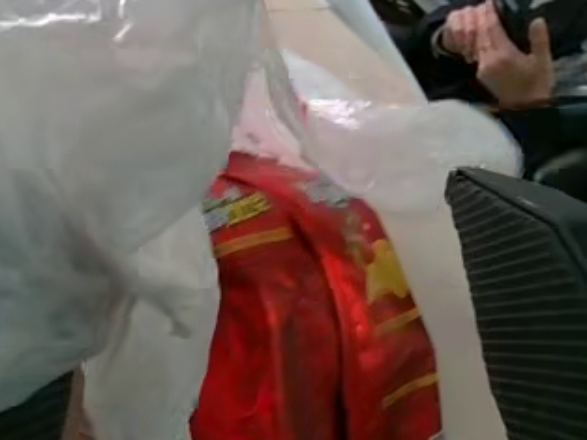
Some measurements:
Prompt: What's the distance from my viewpoint to the spot at pixel (25, 424)?
Response: 2.7 in.

Prompt: What's the distance from my viewpoint to the spot at pixel (518, 225)?
Response: 3.3 in.

Prompt: What's the distance from my viewpoint to the spot at pixel (233, 77)?
Response: 3.3 in.

Prompt: What's the distance from my viewpoint to the spot at pixel (289, 424)?
Response: 7.4 in.

Prompt: What's the distance from my viewpoint to the spot at pixel (351, 439)?
Response: 7.8 in.

